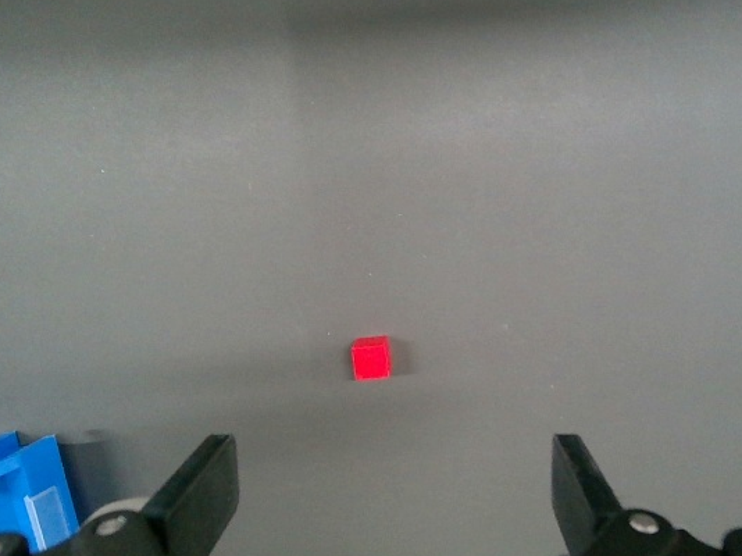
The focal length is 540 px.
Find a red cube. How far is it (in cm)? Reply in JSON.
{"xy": [370, 352], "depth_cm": 54.8}
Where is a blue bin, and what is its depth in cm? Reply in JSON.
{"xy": [18, 481], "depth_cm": 53.0}
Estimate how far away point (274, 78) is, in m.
0.548
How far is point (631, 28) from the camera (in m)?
0.539
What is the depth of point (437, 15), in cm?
53.9
